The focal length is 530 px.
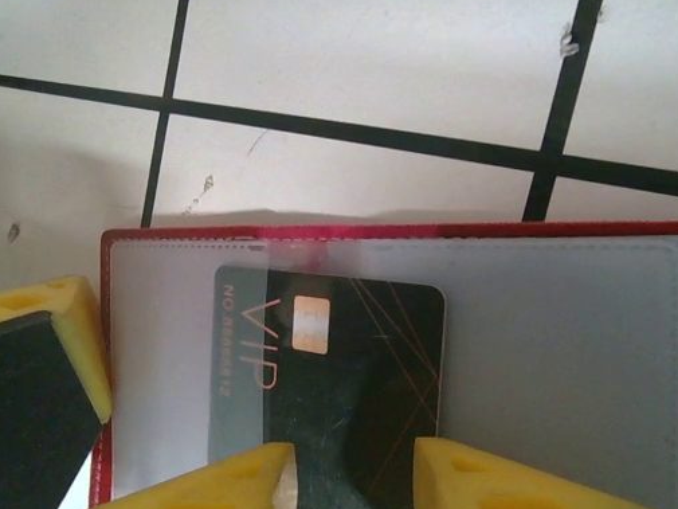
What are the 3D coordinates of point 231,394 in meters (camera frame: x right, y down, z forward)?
(-0.025, 0.033, 0.124)

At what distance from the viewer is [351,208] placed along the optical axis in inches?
4.54

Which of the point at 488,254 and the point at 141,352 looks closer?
the point at 488,254

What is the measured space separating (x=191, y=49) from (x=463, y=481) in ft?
0.399

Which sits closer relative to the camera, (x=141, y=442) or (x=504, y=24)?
(x=504, y=24)

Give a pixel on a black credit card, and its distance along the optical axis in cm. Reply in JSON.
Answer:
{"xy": [343, 363], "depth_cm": 10.7}

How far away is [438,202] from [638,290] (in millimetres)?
39

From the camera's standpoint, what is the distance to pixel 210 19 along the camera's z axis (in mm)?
136

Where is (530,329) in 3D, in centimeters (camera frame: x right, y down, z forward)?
(3.2, 1.3, 8.9)

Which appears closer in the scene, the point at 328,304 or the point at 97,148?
the point at 328,304

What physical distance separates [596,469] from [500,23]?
0.080 m

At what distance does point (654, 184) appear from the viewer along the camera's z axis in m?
0.087

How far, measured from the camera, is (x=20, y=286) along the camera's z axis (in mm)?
176

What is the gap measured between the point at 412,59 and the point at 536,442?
76 mm

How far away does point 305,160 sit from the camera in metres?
0.121

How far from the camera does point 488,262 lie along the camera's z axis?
94 millimetres

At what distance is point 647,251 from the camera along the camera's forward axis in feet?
0.266

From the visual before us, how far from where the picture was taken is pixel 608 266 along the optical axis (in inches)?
3.29
